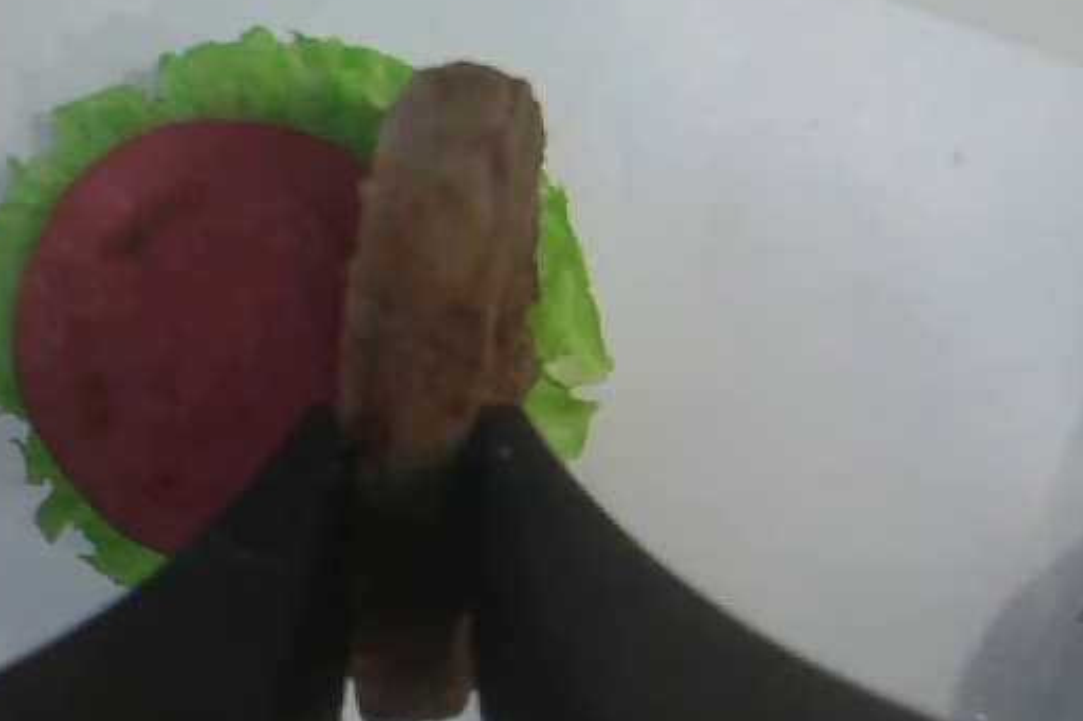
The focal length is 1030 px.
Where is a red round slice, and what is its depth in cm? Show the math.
Pixel: (180, 299)
Opposite edges: (148, 546), (207, 121)
Size in pixels = sqrt((207 - 148)^2 + (546 - 121)^2) = 429 px
Physical size ≈ 7.9 cm
Distance from the camera = focal length * physical size / size in pixels = 1030 * 7.9 / 429 = 19.0 cm
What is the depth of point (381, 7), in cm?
21.1
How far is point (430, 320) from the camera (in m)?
0.106
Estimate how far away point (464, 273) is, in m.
0.106
